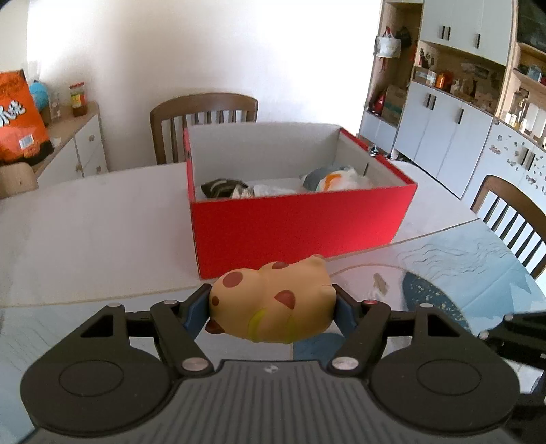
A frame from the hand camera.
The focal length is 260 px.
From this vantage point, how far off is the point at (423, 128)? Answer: 1.985 meters
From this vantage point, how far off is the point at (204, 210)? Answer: 0.216 meters
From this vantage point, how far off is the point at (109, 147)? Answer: 0.936 meters
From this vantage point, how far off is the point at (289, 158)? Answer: 0.443 meters
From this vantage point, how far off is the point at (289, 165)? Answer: 0.452 meters
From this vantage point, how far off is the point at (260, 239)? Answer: 0.261 meters
